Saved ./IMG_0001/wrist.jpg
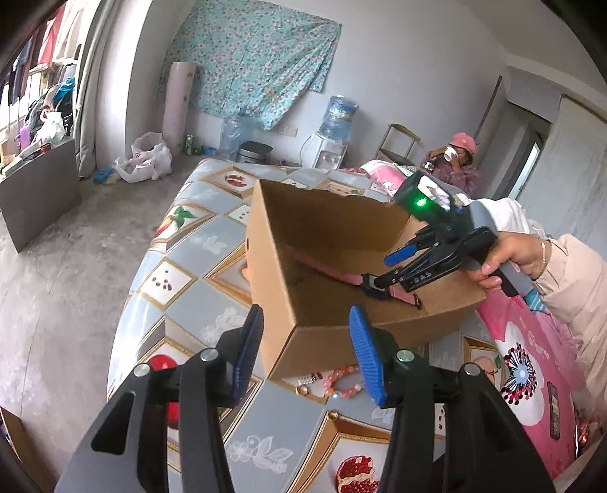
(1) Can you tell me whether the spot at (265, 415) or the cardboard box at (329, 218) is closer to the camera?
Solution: the spot at (265, 415)
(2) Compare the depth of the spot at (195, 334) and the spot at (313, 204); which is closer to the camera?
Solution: the spot at (195, 334)
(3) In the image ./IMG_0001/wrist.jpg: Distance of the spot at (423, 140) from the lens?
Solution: about 193.7cm
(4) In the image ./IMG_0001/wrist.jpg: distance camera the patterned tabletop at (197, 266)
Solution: about 29.0cm
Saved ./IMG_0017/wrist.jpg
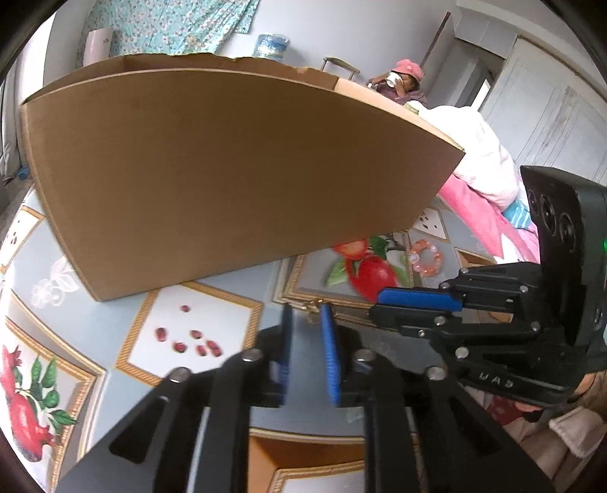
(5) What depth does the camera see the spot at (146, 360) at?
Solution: about 8.7cm
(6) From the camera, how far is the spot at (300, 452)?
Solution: about 8.2cm
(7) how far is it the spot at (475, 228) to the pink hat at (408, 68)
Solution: about 143.0cm
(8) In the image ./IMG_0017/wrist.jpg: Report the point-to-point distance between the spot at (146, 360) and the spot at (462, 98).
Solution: about 378.6cm
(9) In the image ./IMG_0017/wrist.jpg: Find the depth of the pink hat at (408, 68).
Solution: about 102.7cm
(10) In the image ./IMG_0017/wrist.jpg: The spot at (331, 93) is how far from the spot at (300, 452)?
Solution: about 15.3cm
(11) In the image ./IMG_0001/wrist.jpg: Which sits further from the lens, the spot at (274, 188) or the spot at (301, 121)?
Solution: the spot at (301, 121)
